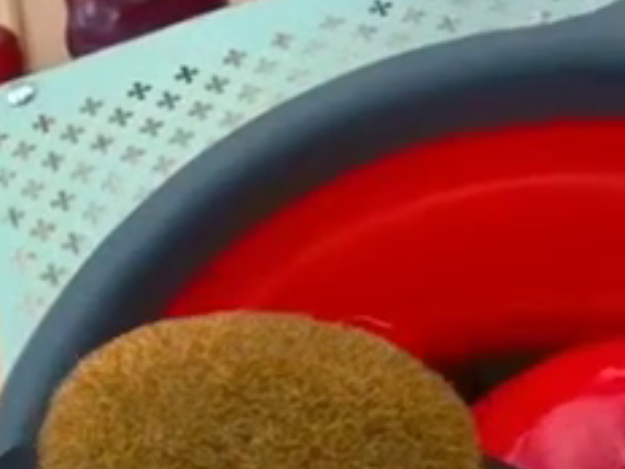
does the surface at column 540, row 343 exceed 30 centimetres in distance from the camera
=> Nope.
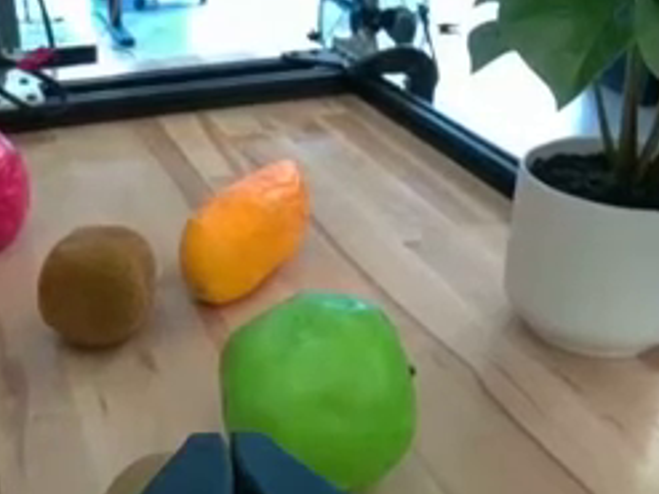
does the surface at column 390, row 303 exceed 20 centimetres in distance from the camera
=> Yep.
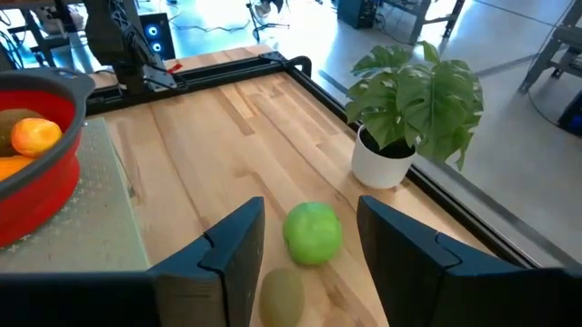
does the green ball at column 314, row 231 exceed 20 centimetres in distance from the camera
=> Yep.
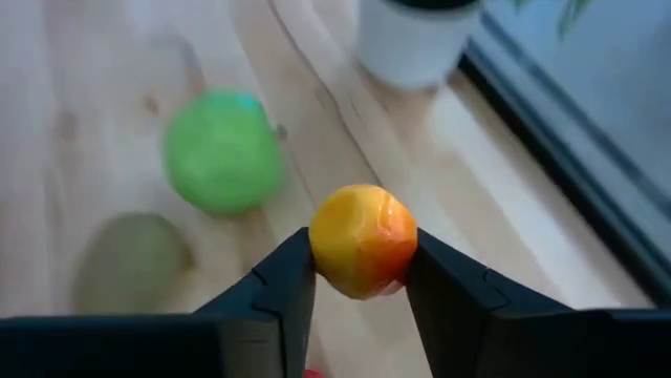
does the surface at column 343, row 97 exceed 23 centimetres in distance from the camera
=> Yep.
